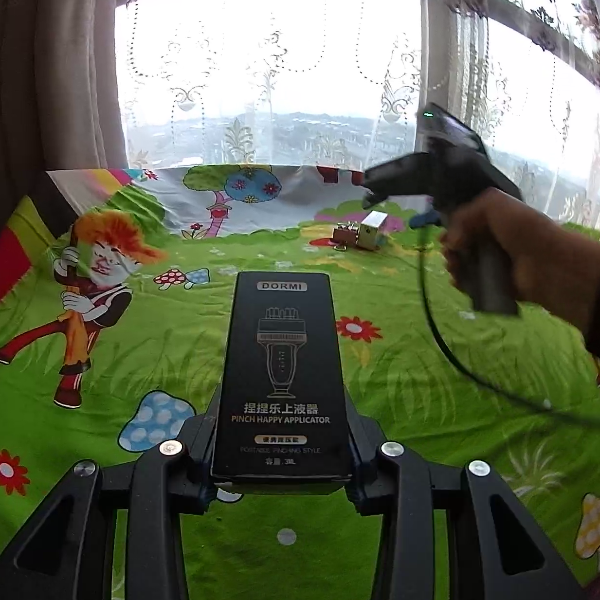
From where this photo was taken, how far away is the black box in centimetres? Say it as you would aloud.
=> eight centimetres
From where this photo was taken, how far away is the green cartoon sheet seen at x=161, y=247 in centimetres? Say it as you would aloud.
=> thirty-eight centimetres
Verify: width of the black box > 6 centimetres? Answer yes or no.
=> no
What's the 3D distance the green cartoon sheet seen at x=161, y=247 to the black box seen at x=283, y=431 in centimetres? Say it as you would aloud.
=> thirty-six centimetres
